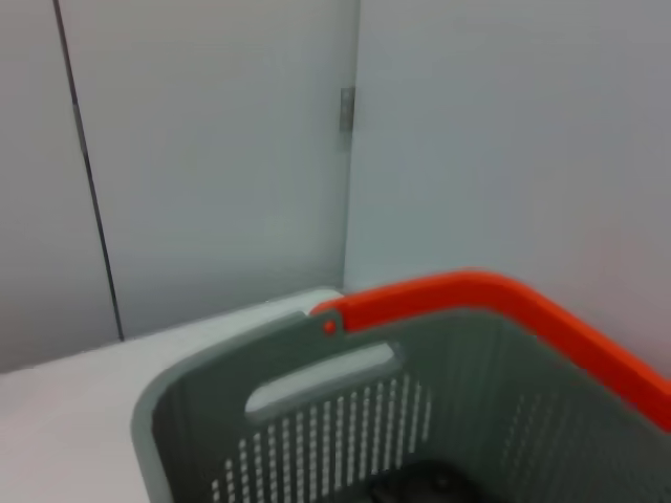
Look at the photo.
From the lens, the surface at (500, 205) is about 54 cm away.
The surface at (193, 414) has a depth from the camera of 34 cm.
Seen from the camera, of the surface at (106, 315) and the surface at (483, 138) the further one is the surface at (106, 315).
The distance of the surface at (483, 138) from the surface at (498, 425) is about 24 cm.
The estimated depth of the surface at (552, 195) from the camera is 49 cm.
The actual distance between the surface at (500, 205) and the surface at (106, 315) is close to 41 cm.
